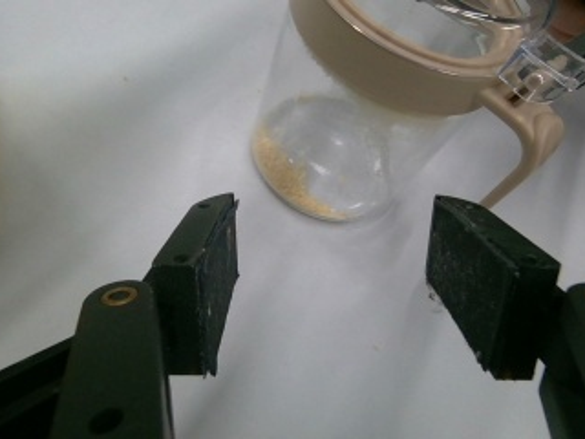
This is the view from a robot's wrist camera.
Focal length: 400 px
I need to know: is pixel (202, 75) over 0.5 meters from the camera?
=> no
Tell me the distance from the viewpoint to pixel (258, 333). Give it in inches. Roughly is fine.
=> about 6 inches
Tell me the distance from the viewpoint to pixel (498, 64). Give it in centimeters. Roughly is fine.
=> about 13 centimeters
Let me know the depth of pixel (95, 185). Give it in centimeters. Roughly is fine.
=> about 17 centimeters
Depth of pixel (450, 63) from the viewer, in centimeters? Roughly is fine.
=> about 12 centimeters
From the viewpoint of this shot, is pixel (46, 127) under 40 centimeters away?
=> yes
